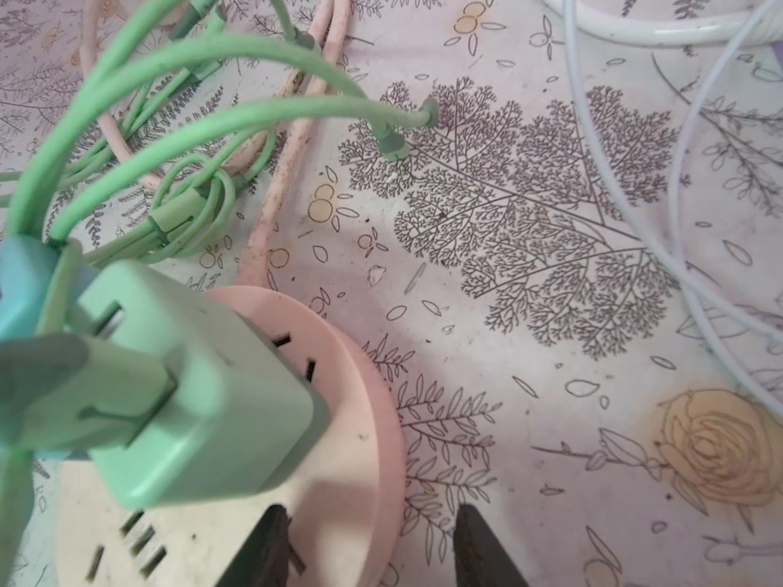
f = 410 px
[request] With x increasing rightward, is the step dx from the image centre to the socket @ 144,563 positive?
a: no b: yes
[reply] a: no
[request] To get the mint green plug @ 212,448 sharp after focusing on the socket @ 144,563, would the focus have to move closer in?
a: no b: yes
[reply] b: yes
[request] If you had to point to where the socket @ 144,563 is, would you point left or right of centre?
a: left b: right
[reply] a: left
